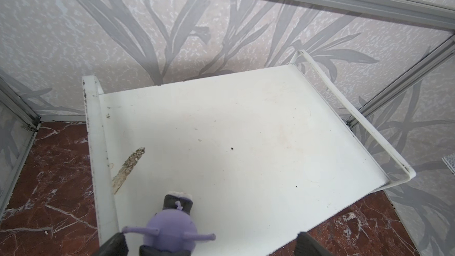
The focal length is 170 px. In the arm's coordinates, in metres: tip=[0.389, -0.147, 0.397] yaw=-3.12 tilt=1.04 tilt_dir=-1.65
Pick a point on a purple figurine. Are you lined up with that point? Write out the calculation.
Purple figurine: at (169, 232)
Spot straight below the gripper: (198, 250)
Offset right in the image ≈ -0.023 m
Offset up in the image ≈ 0.006 m
Image right, in the arm's axes = (cos(yaw), sin(yaw)) = (cos(-3.12), sin(-3.12)) = (-1.000, -0.022)
Image up, in the arm's axes = (-sin(yaw), cos(yaw)) = (0.022, -1.000)
Move = offset right × image right + offset up × image up = -0.023 × (-1.000, -0.022) + 0.006 × (0.022, -1.000) = (0.023, -0.005) m
New position = tip + move = (0.389, -0.147) + (0.023, -0.005) = (0.412, -0.152) m
Length of the move = √(0.023² + (-0.005)²) = 0.024 m
Lined up (within 0.02 m)? 0.024 ≥ 0.02, so no
